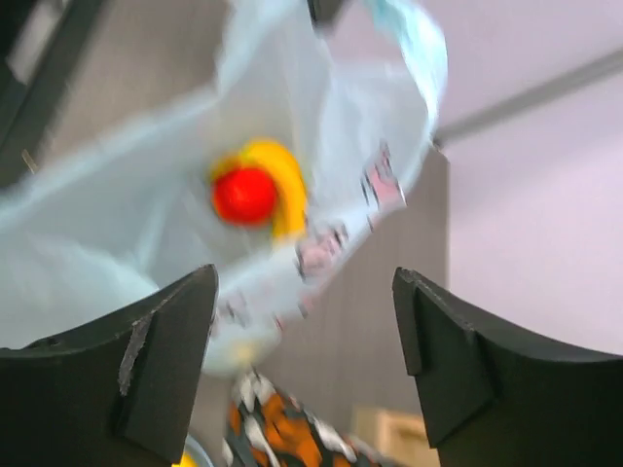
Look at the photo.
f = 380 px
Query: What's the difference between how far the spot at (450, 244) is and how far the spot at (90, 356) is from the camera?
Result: 29.7 in more distance.
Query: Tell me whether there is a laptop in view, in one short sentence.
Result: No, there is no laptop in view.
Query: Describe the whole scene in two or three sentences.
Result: A pale, translucent plastic bag with pinkish printing lies open, with a round red item and a curved yellow item inside it. Two dark gripper fingers reach in from the bottom corners. Below the bag is something with a black, orange and white pattern, and the surface around it is greyish brown.
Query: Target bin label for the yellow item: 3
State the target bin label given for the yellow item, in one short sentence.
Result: The target bin label for the yellow item is 3.
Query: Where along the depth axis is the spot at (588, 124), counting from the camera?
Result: That's 26.2 in.
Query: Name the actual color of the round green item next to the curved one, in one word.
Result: Red
